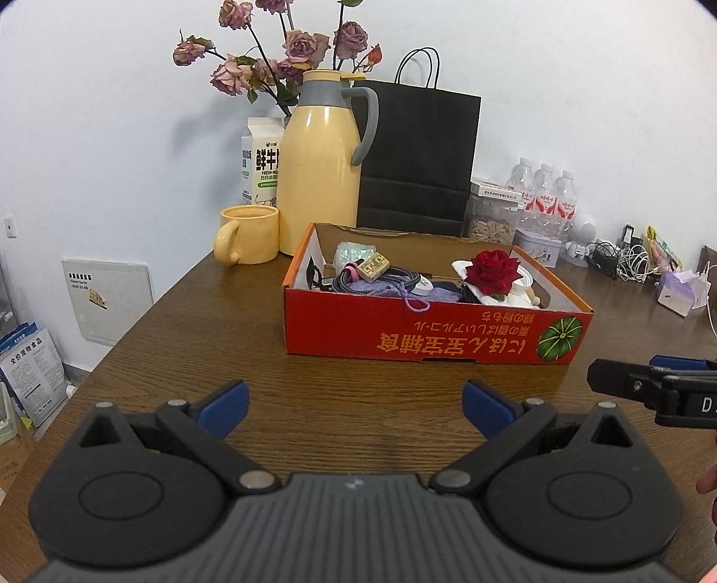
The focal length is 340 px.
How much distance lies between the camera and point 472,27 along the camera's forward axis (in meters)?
0.548

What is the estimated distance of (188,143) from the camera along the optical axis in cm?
69.7

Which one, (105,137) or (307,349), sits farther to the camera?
(105,137)

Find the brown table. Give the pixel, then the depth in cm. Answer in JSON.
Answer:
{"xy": [215, 341], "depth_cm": 32.5}

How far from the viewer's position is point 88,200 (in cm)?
75.3

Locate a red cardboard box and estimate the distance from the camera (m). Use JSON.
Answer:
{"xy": [430, 332], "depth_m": 0.303}

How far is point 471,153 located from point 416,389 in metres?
0.501

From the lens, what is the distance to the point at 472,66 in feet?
1.961

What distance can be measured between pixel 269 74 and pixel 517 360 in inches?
26.07

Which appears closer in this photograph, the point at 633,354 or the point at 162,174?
the point at 633,354

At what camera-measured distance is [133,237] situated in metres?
0.809

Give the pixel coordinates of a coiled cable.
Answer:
(388, 276)

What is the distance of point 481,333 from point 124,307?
3.474ft

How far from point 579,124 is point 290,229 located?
76.4 centimetres

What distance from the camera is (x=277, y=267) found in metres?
0.506

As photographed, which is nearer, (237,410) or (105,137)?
(237,410)

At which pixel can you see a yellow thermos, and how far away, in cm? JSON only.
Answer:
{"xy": [320, 166], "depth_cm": 48.2}

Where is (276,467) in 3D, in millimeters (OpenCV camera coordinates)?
(-55, 115, 203)

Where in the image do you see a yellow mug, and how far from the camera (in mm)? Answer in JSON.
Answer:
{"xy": [246, 233], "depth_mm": 484}

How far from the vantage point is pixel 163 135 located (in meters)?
0.683

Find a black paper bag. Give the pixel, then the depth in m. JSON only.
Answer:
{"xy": [419, 157], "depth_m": 0.608}

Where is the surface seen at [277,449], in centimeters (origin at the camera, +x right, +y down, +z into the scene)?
(-5.6, 10.7, 21.9)

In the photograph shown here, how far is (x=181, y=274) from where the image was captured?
85.7 cm
